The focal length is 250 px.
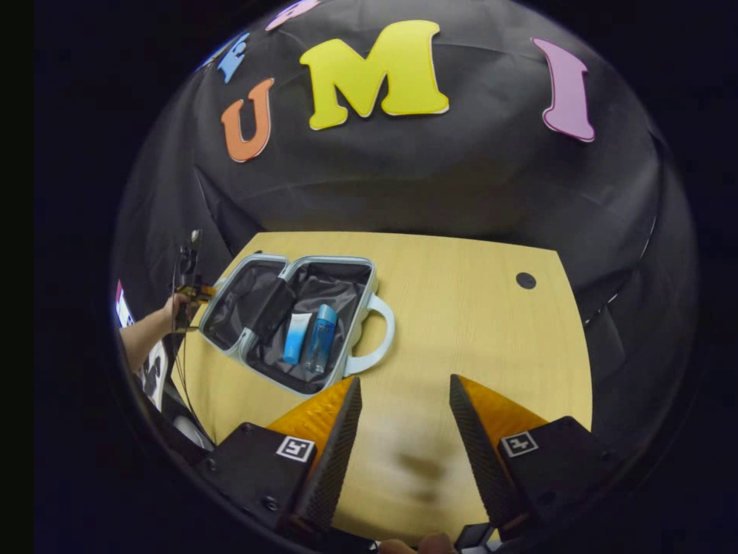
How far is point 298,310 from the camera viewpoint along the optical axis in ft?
1.729

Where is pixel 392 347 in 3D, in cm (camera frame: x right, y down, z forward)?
(4.0, 14.4, 42.0)

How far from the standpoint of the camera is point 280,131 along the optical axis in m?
0.576

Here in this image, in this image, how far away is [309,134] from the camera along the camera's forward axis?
0.556m

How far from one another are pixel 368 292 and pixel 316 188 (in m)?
0.441

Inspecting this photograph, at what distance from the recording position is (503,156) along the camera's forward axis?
39.7 centimetres

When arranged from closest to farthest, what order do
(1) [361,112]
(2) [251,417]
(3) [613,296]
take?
(2) [251,417] < (1) [361,112] < (3) [613,296]

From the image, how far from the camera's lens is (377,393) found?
359 mm

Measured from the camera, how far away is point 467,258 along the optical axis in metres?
0.558

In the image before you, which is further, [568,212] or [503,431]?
[568,212]

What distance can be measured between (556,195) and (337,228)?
64.7cm

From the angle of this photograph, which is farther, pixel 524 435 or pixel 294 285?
pixel 294 285

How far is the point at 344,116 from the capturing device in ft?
1.569

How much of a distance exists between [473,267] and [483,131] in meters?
0.354

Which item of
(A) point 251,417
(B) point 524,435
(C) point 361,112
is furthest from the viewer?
(C) point 361,112

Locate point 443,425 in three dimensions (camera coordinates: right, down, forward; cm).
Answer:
(10.4, 25.8, 29.1)

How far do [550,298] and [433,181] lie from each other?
0.409 metres

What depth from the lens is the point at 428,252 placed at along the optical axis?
1.963 feet

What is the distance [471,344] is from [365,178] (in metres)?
0.513

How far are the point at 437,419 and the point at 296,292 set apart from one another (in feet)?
1.428

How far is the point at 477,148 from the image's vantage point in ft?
1.342

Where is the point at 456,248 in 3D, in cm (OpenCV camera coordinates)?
(22.3, -8.5, 59.3)
